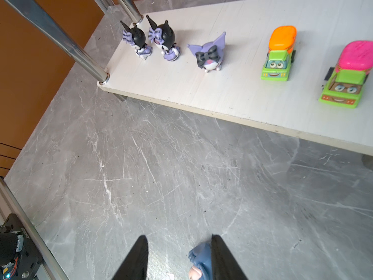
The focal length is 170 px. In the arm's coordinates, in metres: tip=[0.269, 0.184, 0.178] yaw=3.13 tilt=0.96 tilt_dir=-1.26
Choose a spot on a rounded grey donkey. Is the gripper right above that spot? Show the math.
Rounded grey donkey: pixel (201, 264)
Where the gripper would land: (230, 237)
Gap right in the image ≈ -0.035 m
Gap up in the image ≈ -0.028 m
Image right, in the arm's axes = (cos(yaw), sin(yaw)) = (cos(3.13), sin(3.13)) = (-1.000, 0.012)
Image up, in the arm's axes = (-sin(yaw), cos(yaw)) = (-0.012, -1.000)
Move = gap right × image right + gap up × image up = -0.035 × (-1.000, 0.012) + (-0.028) × (-0.012, -1.000) = (0.035, 0.028) m
Goal = tip + move = (0.269, 0.184) + (0.035, 0.028) = (0.304, 0.212) m
Distance to move = √(0.035² + 0.028²) = 0.045 m
Lined up (within 0.02 m)? 0.045 ≥ 0.02, so no
